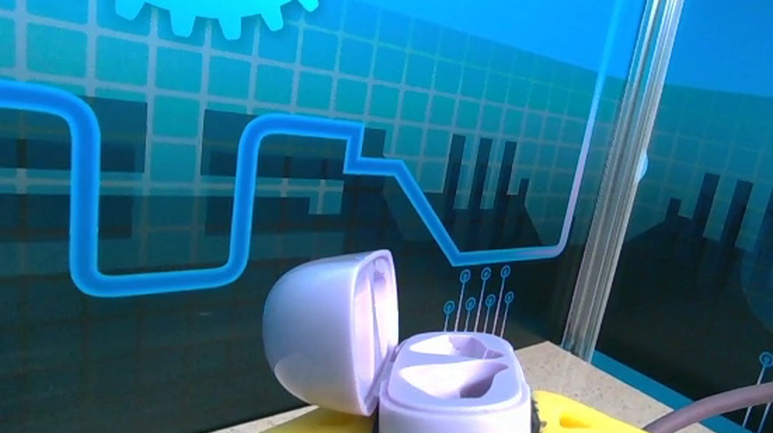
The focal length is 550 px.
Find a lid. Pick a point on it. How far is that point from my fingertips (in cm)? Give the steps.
Where the fingertips would meet: pixel (456, 426), depth ~ 9.3 cm
Lid: pixel (331, 310), depth ~ 7.2 cm
Forward = object depth - fingertip depth = 7.2 - 9.3 = -2.1 cm
Right of the fingertips ~ -1.7 cm
Down from the fingertips ~ -2.3 cm
Straight-line distance = sqrt(forward**2 + right**2 + down**2) = sqrt((-2.1)**2 + (-1.7)**2 + (-2.3)**2) = 3.5 cm
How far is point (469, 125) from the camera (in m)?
0.61
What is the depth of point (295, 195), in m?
0.50
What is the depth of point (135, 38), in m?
0.38
